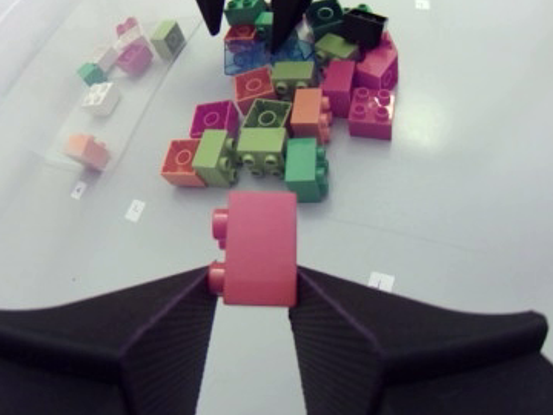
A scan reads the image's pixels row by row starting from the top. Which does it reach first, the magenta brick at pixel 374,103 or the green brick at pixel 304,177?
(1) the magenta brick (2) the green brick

1

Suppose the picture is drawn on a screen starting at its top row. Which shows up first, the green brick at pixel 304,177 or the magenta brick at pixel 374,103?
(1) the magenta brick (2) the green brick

1

